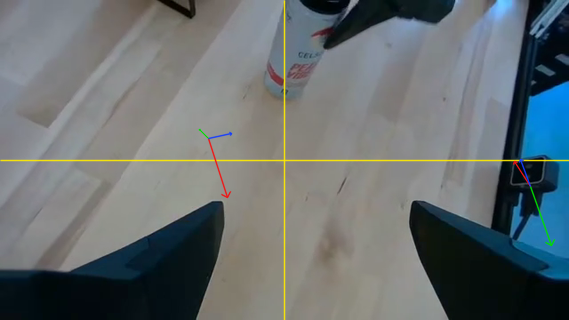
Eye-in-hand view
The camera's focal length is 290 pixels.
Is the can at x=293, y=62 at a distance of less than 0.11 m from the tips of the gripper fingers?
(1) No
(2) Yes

1

